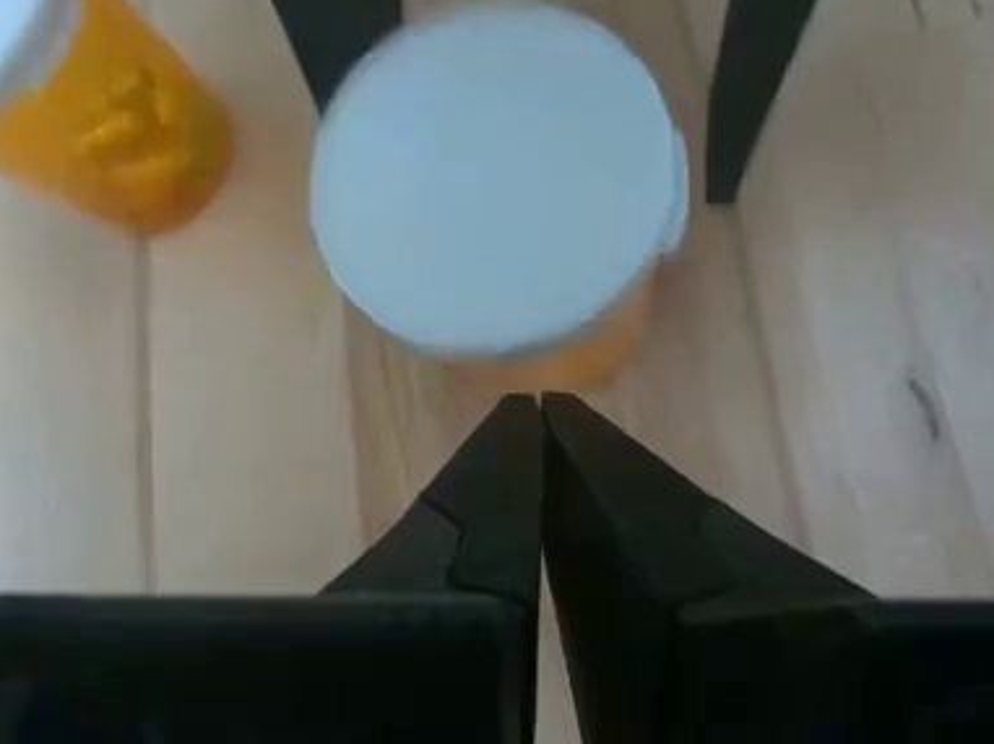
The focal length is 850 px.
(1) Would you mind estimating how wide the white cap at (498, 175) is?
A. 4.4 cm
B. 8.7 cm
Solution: A. 4.4 cm
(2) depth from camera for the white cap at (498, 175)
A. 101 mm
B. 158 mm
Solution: A. 101 mm
